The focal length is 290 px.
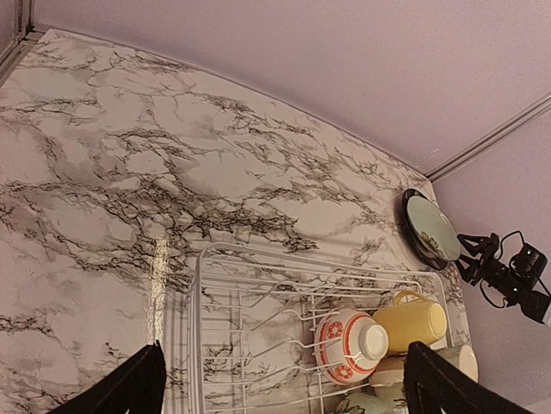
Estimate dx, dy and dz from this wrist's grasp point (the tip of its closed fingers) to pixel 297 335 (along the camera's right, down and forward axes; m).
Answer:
(0.021, 0.116, 0.282)

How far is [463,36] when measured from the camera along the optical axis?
1.497 ft

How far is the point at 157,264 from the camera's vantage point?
31.4cm

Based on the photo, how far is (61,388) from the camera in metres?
0.193

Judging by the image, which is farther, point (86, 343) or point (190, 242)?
point (190, 242)

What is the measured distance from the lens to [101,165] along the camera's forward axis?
0.320 metres

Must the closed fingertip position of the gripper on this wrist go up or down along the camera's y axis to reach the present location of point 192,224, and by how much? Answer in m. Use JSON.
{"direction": "up", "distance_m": 0.038}

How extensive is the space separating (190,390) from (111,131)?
345 mm

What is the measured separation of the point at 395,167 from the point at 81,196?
744 millimetres

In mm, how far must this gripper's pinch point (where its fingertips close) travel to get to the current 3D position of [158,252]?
270

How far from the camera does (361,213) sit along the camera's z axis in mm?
576

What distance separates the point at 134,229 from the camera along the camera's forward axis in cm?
31.4

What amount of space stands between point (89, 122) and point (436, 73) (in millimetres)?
692

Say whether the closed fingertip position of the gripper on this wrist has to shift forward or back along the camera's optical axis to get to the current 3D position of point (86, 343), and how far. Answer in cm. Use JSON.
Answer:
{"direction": "forward", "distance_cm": 13.7}

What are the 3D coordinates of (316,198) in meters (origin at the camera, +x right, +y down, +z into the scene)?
(0.063, -0.025, 0.517)

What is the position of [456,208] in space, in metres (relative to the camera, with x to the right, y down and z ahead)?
(0.571, -0.014, 0.828)

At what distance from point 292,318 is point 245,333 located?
2.93 inches

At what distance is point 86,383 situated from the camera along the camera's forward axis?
0.694 feet

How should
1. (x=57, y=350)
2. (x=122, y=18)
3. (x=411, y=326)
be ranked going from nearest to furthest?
(x=57, y=350), (x=411, y=326), (x=122, y=18)

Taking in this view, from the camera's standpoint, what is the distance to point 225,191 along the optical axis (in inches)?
16.28

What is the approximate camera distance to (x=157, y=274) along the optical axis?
309mm

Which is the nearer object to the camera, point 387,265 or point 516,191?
point 387,265

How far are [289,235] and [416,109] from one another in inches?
19.35

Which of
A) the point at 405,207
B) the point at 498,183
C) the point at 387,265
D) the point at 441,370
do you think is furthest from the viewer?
the point at 498,183

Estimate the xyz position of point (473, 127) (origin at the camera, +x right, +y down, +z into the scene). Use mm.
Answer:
(574, -254, 710)

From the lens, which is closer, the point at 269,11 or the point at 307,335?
the point at 307,335

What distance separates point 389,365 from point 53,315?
16.61 inches
